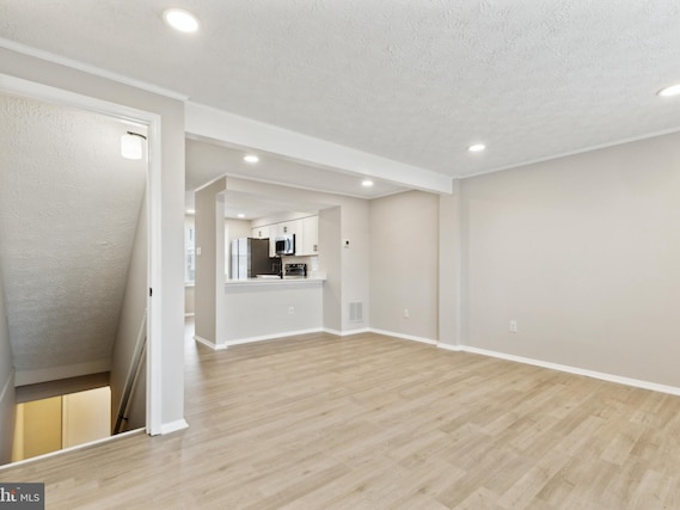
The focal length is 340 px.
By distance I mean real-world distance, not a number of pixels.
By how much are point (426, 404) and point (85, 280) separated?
12.3 feet

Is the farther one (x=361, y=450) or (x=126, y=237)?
(x=126, y=237)

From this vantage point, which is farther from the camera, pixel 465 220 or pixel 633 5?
pixel 465 220

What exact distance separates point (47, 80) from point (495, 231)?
4469 mm

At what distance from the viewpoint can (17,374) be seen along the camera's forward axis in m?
4.36

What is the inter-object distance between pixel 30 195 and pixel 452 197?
4521 mm

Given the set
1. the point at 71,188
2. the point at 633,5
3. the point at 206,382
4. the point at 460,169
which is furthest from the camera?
the point at 460,169

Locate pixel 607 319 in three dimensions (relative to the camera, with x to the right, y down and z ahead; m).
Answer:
(2.74, 0.66, 3.50)

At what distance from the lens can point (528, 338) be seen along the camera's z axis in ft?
13.4

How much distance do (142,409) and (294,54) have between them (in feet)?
11.2

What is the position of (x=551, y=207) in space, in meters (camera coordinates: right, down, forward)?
(2.42, -0.55, 3.91)

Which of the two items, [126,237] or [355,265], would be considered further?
[355,265]

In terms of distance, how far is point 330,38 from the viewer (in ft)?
6.04

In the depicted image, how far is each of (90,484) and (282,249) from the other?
5563mm

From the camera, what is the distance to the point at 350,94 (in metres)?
2.47

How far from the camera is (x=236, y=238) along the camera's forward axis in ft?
28.6

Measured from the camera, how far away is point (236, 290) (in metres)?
5.10

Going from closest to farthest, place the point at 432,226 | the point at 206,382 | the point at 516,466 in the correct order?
the point at 516,466 → the point at 206,382 → the point at 432,226

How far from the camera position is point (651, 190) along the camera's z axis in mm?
3249

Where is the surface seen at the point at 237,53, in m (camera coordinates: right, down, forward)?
(-0.59, -1.15, 1.97)

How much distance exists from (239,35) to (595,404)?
3.79 metres

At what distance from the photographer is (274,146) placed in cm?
304

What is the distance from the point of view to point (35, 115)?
7.88 ft
